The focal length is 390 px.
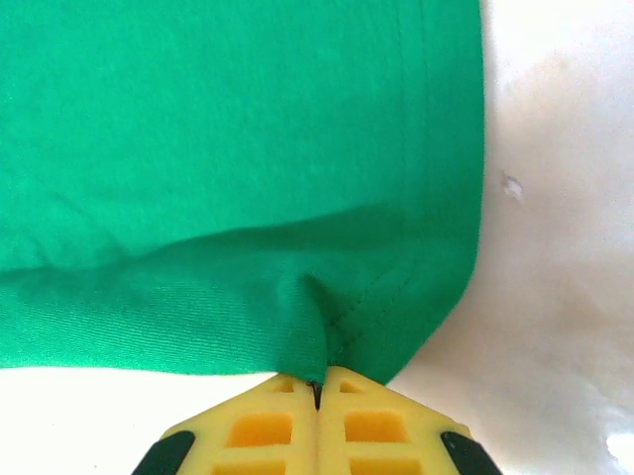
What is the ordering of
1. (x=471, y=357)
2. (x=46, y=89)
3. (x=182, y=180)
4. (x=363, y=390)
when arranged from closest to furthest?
(x=363, y=390) → (x=471, y=357) → (x=182, y=180) → (x=46, y=89)

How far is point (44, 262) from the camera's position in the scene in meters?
0.15

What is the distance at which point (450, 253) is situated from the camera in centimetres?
9.5

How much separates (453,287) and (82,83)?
0.15 metres

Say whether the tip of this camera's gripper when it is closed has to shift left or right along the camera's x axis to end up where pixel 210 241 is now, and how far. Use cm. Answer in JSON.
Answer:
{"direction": "left", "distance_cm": 3.4}

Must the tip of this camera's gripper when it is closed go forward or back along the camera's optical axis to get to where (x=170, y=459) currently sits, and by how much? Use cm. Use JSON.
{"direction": "back", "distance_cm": 3.7}

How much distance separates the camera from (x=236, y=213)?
0.387 feet

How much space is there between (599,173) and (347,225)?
59 mm

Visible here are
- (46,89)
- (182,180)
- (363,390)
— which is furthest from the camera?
(46,89)

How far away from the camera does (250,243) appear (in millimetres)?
115

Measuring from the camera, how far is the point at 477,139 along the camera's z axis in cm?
9.4

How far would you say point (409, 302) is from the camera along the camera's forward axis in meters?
0.10

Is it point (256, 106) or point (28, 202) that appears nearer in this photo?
point (256, 106)

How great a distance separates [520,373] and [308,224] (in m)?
0.07

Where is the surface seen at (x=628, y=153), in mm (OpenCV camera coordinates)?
(68, -19, 84)

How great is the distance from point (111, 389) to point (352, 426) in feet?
0.40

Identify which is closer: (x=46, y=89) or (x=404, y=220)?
(x=404, y=220)

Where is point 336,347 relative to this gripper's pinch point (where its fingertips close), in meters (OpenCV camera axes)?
(0.004, -0.008, 0.008)

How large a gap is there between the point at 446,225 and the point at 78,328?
0.390 feet

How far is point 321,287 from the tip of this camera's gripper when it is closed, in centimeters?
2.5

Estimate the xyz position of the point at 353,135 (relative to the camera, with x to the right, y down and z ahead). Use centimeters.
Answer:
(0.9, -2.8, 10.2)

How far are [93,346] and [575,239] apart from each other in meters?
0.14

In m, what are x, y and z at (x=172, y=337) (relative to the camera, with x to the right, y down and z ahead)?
(-0.041, 0.027, 0.110)

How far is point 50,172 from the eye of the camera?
0.15 metres

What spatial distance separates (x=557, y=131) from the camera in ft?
0.29

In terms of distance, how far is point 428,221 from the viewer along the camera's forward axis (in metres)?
0.10

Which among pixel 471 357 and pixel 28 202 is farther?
pixel 28 202
